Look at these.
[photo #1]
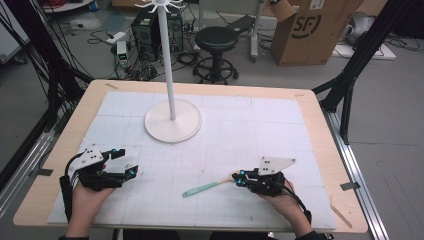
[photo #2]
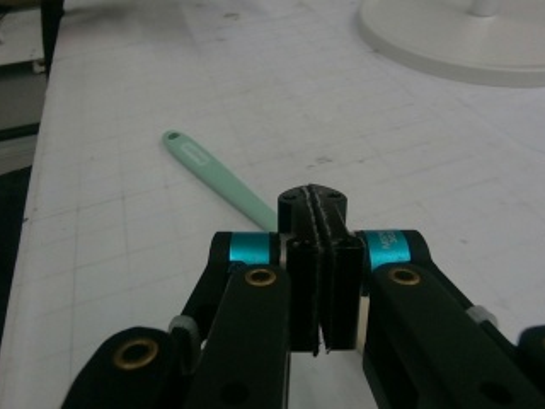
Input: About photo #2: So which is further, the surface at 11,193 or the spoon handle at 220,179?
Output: surface at 11,193
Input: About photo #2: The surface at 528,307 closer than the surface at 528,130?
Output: Yes
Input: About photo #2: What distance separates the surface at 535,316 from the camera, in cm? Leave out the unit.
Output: 14.0
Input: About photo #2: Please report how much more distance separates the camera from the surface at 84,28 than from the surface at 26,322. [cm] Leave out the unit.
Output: 21.8
